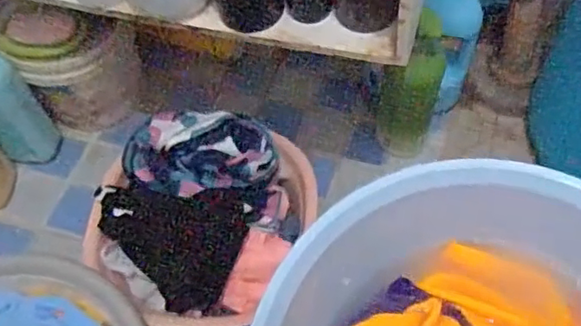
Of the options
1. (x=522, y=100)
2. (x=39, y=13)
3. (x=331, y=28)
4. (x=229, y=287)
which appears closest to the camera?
(x=331, y=28)

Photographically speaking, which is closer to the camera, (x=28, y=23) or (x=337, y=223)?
(x=337, y=223)

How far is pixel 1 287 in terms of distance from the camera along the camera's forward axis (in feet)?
2.575

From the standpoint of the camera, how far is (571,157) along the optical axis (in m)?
0.897

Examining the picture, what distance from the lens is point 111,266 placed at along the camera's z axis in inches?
30.37

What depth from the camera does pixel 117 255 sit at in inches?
30.19

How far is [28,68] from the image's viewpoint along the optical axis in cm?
87.5

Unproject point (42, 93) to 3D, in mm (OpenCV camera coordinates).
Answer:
(-365, -104, 912)

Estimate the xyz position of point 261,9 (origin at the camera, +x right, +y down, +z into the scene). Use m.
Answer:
(-0.030, -0.159, 0.605)

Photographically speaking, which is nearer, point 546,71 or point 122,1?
point 122,1

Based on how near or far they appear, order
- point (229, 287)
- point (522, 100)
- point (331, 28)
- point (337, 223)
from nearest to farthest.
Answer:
point (337, 223) → point (331, 28) → point (229, 287) → point (522, 100)

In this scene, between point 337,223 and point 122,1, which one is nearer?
point 337,223

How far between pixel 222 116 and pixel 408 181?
314 millimetres

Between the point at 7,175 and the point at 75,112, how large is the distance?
5.32 inches

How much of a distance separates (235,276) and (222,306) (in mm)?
38

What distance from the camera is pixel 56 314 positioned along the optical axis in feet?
2.513

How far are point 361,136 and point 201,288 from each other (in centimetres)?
34.2

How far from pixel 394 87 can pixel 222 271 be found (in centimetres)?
37.5

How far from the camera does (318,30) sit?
1.958 feet

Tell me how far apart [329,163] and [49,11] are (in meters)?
0.454

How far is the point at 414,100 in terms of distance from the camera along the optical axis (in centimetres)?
86.9

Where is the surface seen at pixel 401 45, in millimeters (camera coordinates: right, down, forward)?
(106, -113, 549)

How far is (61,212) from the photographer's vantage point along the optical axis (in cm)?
99.9
